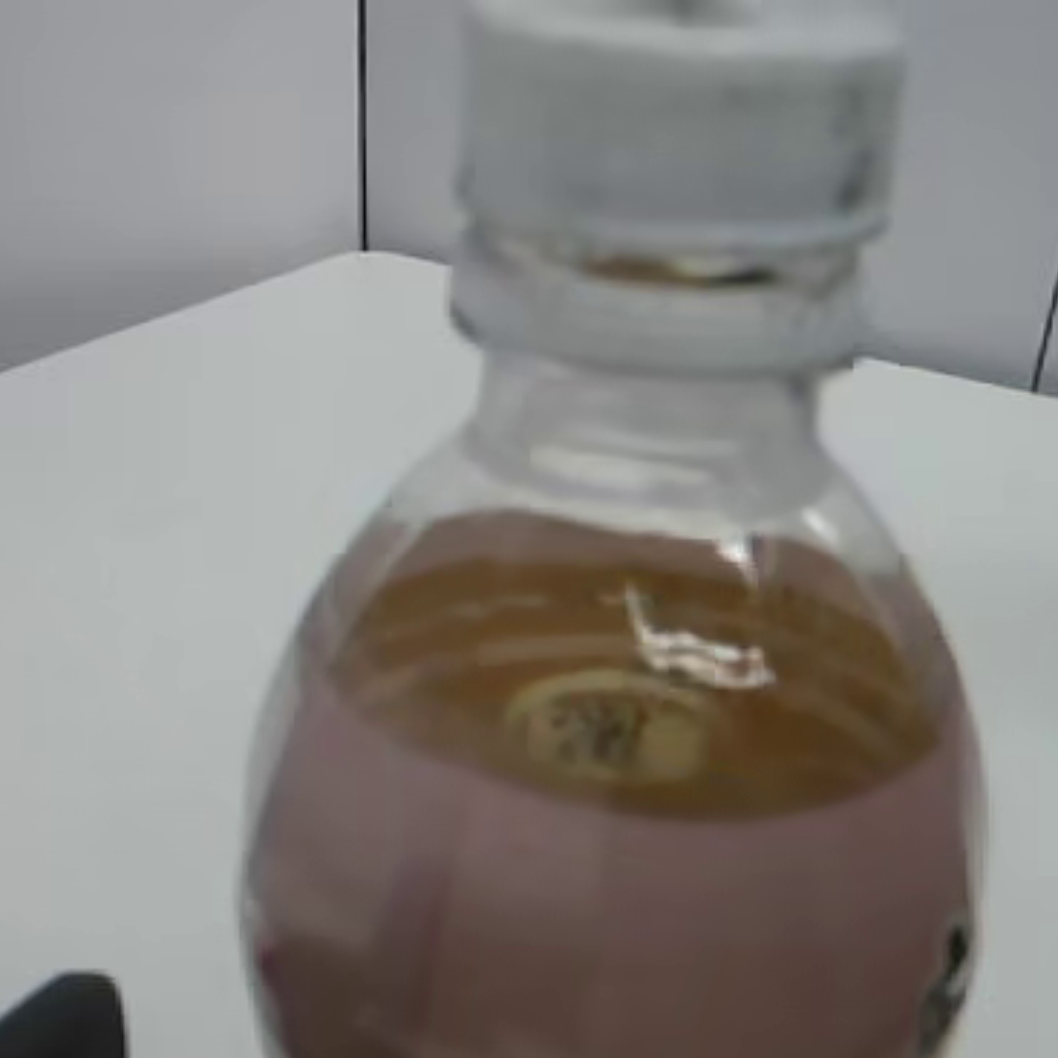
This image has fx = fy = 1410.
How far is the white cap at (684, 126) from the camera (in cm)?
69.5
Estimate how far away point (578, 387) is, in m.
0.583
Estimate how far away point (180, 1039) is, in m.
0.275
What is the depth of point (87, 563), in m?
0.440
